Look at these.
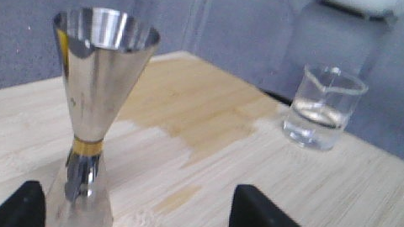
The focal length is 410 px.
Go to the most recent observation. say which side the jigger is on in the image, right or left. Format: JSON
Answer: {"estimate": "left"}
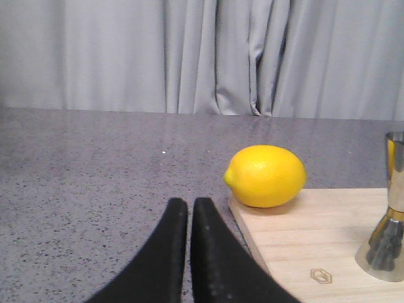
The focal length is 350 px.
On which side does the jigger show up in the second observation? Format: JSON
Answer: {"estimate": "right"}
